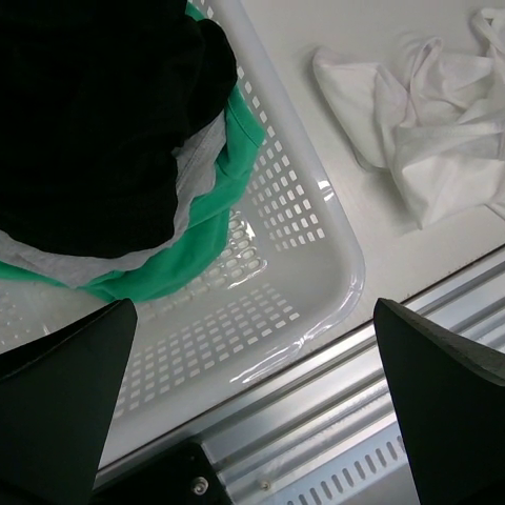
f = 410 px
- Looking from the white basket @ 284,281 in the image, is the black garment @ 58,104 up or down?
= up
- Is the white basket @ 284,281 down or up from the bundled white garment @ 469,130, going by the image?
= down
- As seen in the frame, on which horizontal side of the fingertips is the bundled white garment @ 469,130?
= right
